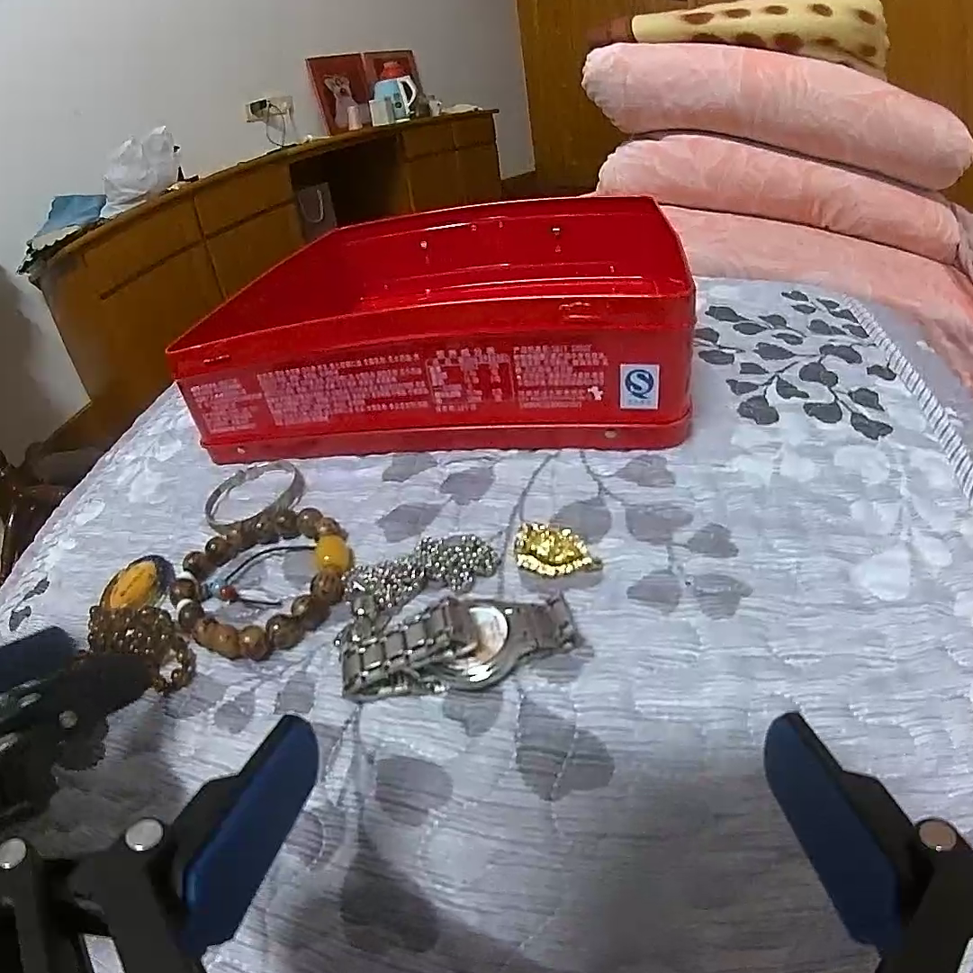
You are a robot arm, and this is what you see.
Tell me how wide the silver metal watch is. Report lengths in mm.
roughly 26 millimetres

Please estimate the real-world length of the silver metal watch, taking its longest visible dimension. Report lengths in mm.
roughly 72 millimetres

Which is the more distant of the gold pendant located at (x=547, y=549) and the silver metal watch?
the gold pendant

